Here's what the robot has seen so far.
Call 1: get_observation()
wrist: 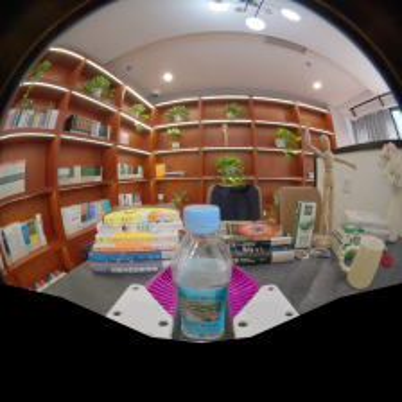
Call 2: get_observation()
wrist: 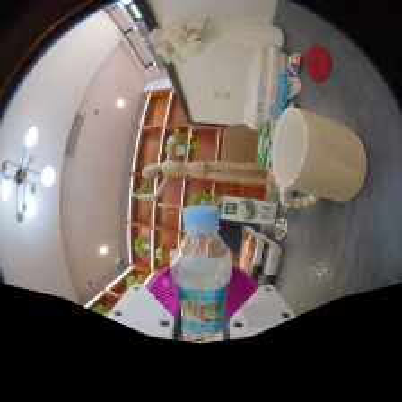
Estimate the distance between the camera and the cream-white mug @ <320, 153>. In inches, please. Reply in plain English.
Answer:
It's roughly 3.5 inches from the lens.
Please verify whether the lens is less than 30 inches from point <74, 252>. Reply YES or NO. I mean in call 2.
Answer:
NO.
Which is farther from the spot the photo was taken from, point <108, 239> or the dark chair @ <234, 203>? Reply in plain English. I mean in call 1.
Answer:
The dark chair @ <234, 203> lies farther out.
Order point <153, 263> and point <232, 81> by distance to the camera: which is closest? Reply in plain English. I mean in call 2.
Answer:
Point <232, 81> is closer.
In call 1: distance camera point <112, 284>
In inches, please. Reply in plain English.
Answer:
Depth: 9.1 inches.
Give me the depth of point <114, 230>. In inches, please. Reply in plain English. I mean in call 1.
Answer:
13.2 inches, roughly.
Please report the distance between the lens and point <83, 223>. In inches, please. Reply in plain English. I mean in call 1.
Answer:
Roughly 49.4 inches from the viewpoint.
